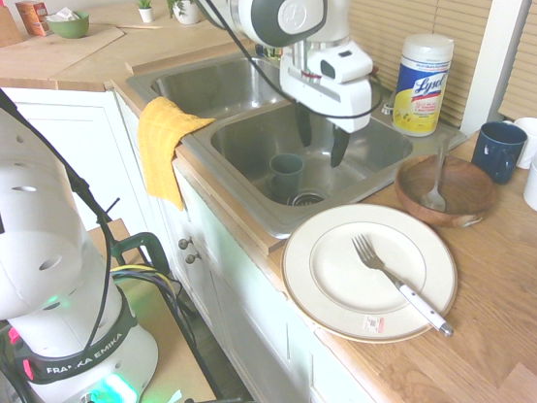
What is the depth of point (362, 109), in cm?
55.2
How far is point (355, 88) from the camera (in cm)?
53.6
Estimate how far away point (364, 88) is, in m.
0.54
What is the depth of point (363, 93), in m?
0.55
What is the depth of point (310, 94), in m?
0.62
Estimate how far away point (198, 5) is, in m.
0.53
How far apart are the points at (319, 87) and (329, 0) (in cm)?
14.3
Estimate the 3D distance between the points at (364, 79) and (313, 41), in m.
0.09
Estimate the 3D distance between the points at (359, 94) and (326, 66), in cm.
6.1
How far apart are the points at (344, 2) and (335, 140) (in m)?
0.21
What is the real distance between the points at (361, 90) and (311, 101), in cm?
10.9
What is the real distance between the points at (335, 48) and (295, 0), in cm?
11.1
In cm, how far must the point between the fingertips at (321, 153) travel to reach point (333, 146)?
6.7
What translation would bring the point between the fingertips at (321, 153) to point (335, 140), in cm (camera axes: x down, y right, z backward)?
-1.9, 2.2, 7.5
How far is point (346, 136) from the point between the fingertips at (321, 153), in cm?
8.6
